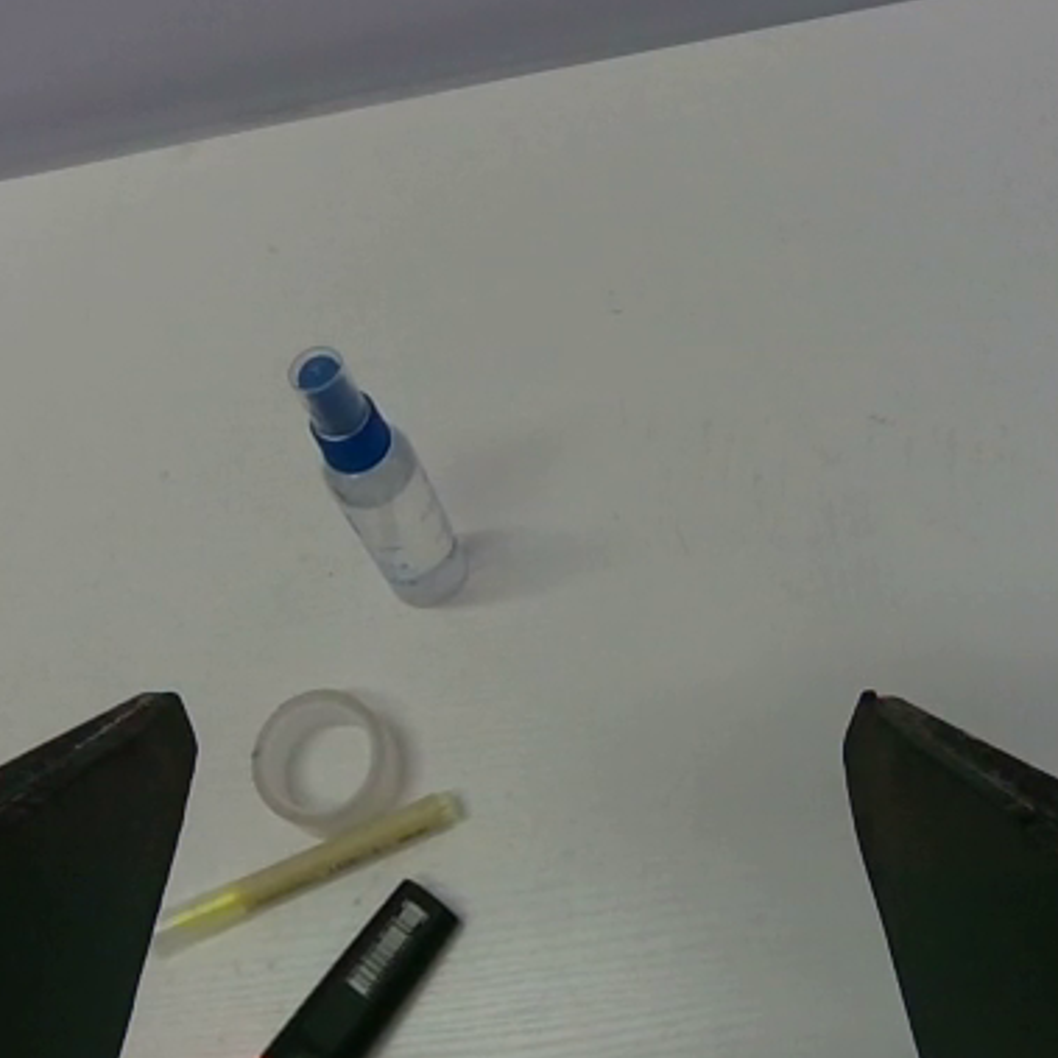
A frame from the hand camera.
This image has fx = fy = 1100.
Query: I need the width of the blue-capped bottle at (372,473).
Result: 2.8 centimetres
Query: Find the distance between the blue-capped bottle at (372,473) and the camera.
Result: 35.3 centimetres
